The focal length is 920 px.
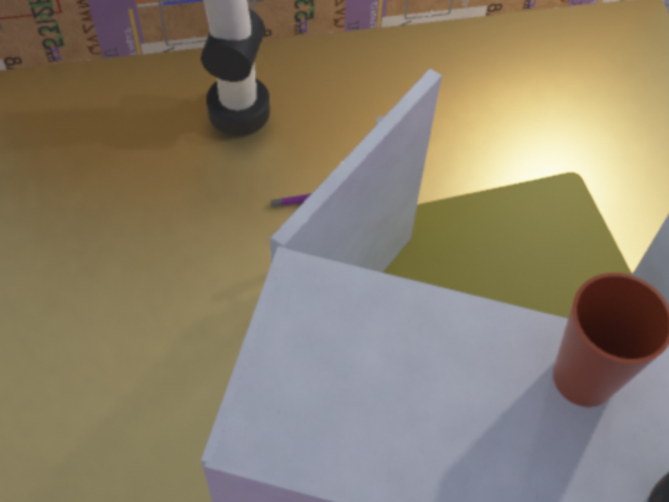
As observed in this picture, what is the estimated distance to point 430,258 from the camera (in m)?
1.117

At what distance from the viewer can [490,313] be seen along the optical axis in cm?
74.2

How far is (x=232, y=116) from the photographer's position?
118.0 centimetres

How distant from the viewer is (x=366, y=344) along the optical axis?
724 millimetres

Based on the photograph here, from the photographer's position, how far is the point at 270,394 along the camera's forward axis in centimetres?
70.0

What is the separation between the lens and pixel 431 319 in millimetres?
737

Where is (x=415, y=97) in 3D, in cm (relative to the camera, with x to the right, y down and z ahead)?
(7.7, -14.5, 86.0)

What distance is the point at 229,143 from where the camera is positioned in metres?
1.200

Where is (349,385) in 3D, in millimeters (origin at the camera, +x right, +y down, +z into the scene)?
(12, 103, 705)

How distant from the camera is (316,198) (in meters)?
0.795

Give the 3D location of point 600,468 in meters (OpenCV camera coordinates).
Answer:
(0.197, 0.160, 0.677)

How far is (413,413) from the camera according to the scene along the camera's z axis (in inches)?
27.37
